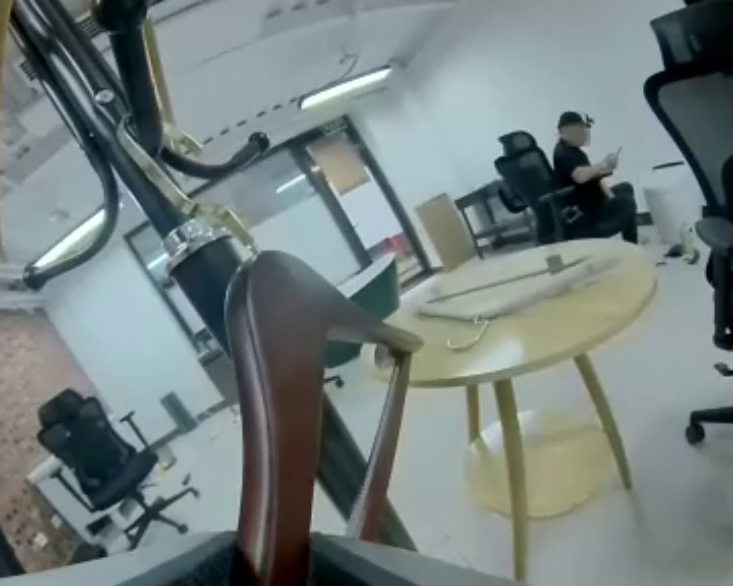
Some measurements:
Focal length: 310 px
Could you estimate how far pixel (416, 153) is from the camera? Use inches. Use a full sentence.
The distance between the lens and pixel (416, 153) is 315.0 in.
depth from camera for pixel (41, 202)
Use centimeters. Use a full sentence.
From the viewpoint of this photo, pixel (41, 202) is 336.9 cm away.
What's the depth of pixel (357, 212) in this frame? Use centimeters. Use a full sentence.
Relative to the camera, pixel (357, 212) sits at a depth of 800.4 cm.
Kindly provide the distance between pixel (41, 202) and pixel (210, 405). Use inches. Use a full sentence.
From pixel (41, 202) to pixel (210, 405) it is 204.7 in.
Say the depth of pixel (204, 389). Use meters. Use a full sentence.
Seen from the camera, pixel (204, 389) lies at a depth of 5.850 m.
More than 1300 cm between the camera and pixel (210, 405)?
no
